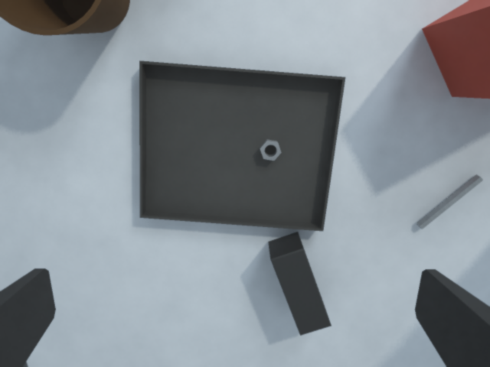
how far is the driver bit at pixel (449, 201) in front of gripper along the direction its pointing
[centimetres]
About 20.3 centimetres along the axis.

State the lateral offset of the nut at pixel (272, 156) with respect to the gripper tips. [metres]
Close to 0.029 metres right.

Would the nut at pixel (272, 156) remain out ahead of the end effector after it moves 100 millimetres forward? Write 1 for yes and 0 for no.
1

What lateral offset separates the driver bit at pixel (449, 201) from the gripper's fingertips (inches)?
Estimate: 7.4 inches right.

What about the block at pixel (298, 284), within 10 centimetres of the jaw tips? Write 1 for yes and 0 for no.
0

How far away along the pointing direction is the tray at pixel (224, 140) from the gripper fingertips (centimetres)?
The tray at pixel (224, 140) is 21.4 centimetres ahead.

